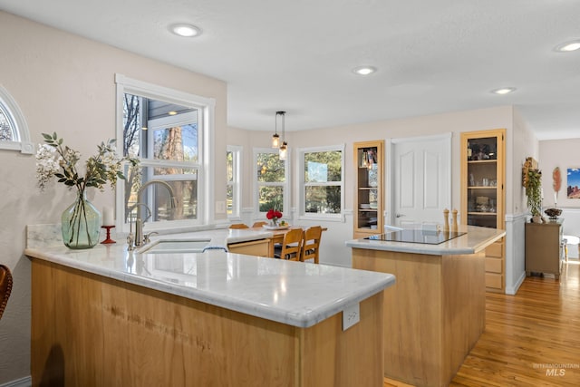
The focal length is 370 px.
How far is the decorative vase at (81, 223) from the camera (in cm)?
232.0
